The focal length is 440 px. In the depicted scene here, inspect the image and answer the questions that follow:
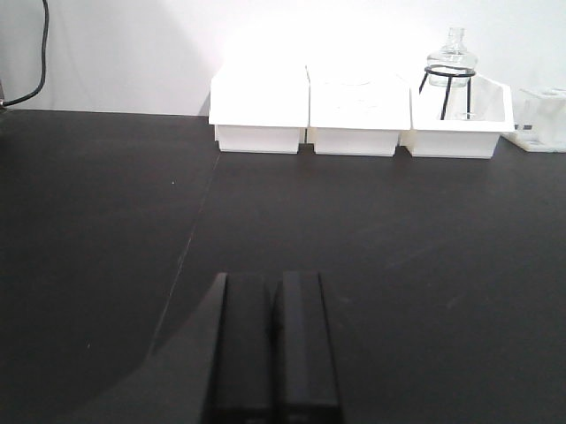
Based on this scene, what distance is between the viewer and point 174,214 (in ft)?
1.69

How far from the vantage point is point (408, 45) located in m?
0.83

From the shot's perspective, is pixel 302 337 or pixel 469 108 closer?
pixel 302 337

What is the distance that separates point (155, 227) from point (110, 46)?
0.50m

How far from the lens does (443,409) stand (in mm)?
288

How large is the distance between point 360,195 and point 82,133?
496 mm

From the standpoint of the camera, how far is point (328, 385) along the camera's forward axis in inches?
2.92

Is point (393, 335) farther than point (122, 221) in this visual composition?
No

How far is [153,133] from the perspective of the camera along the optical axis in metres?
0.78

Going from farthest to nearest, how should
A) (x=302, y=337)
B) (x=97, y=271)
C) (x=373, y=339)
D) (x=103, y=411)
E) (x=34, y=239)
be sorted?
(x=34, y=239)
(x=97, y=271)
(x=373, y=339)
(x=302, y=337)
(x=103, y=411)

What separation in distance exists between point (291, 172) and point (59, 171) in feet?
1.07

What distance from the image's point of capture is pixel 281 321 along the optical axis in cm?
9.2

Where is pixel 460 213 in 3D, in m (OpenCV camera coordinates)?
(0.232, 0.025, 0.538)

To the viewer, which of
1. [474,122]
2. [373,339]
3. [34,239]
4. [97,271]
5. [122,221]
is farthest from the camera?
[474,122]

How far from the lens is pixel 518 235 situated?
1.614 ft

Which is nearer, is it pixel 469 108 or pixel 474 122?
pixel 474 122

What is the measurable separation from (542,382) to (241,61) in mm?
694

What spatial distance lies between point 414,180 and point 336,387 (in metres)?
0.58

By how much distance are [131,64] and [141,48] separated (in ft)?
0.12

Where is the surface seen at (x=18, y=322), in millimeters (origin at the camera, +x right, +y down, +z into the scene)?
(-201, 104, 350)

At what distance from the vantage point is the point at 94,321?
0.35 metres

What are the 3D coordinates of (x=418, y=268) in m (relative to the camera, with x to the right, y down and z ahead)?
(0.145, 0.075, 0.431)

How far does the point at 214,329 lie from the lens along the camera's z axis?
8.9 centimetres
